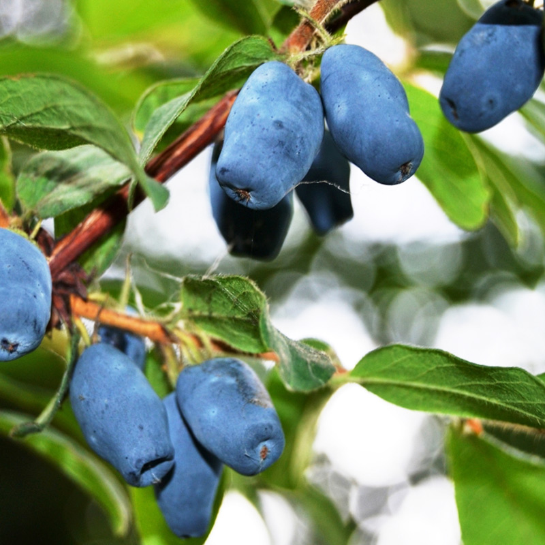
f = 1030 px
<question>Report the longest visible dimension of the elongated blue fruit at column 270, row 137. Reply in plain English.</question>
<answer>The estimate for the length of the elongated blue fruit at column 270, row 137 is 16 millimeters.</answer>
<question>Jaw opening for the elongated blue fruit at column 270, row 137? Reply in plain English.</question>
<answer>The elongated blue fruit at column 270, row 137 is approximately 11 millimeters in width.</answer>
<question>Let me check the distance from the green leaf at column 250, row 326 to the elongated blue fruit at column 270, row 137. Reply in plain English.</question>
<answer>The straight-line distance between the green leaf at column 250, row 326 and the elongated blue fruit at column 270, row 137 is 29 millimeters.</answer>
